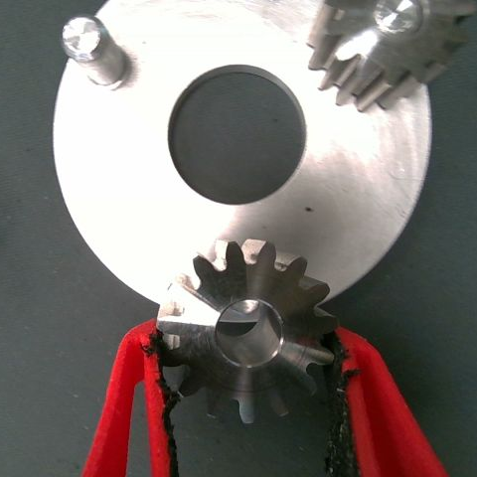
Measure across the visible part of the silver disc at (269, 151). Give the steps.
True size ≈ 13.6 cm
Edges: (55, 151), (428, 151)
Size in the image = 428 − 55 = 373 px
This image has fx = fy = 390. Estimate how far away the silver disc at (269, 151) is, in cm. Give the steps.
Distance = focal length × true size ÷ size in the image = 390 × 13.6 ÷ 373 = 14.2 cm
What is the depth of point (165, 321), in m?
0.09
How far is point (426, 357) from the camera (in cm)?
14.6
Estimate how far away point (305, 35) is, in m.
0.13
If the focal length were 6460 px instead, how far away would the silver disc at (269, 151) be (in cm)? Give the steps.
Distance = focal length × true size ÷ size in the image = 6460 × 13.6 ÷ 373 = 235.5 cm
